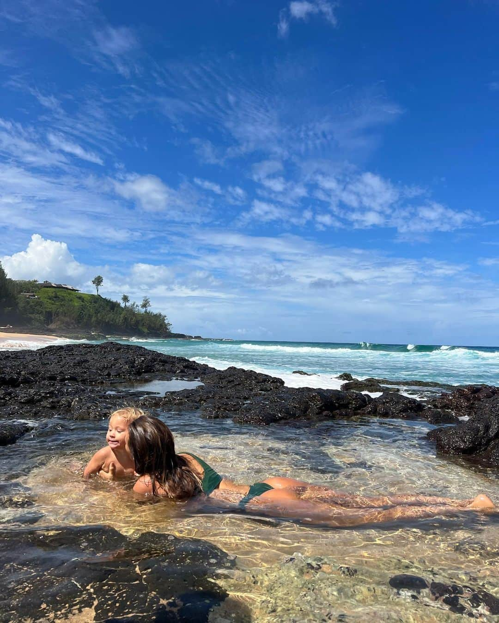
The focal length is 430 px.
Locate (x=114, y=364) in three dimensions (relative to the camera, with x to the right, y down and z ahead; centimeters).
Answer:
(-620, 243, 1988)

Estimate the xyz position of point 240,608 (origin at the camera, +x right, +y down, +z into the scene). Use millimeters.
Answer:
(-55, 1823, 2652)

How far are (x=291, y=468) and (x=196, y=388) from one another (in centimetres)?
804

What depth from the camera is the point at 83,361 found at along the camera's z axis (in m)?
20.7

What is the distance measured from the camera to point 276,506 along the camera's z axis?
4.46m

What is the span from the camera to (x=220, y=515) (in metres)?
4.25

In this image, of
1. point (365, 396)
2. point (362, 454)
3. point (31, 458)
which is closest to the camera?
point (31, 458)

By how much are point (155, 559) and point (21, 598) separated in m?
0.92

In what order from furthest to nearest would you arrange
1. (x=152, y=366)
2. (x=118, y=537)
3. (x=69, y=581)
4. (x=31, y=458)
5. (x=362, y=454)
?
(x=152, y=366) > (x=362, y=454) > (x=31, y=458) > (x=118, y=537) > (x=69, y=581)

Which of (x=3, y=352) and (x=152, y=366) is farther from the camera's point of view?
(x=3, y=352)

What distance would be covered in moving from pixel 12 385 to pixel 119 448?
33.6 feet

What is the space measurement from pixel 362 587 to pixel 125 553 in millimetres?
1765

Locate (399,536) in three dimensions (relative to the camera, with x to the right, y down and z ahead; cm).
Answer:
(133, 201, 384)

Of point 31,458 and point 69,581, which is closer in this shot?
point 69,581

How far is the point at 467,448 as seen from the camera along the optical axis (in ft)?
25.3

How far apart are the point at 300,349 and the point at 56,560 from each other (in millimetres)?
57706

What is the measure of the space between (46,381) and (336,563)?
13.0 metres

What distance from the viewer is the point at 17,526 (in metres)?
3.80

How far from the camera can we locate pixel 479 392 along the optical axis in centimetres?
1385

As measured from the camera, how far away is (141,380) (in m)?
17.7

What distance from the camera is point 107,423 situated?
9.10 meters

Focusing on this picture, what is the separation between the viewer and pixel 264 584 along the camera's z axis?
2.94m

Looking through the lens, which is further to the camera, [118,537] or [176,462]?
[176,462]
